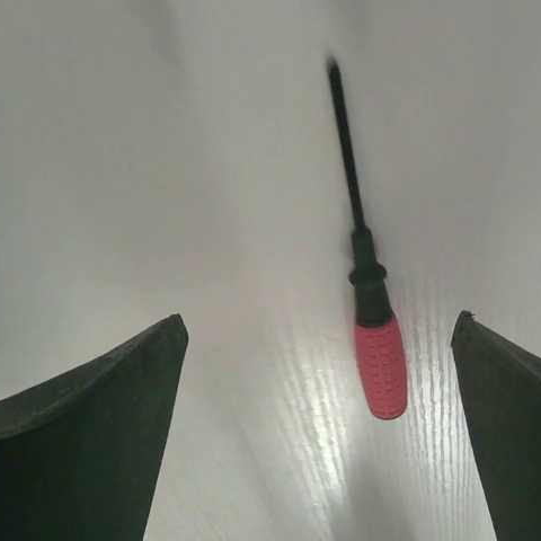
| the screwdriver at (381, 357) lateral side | Right |
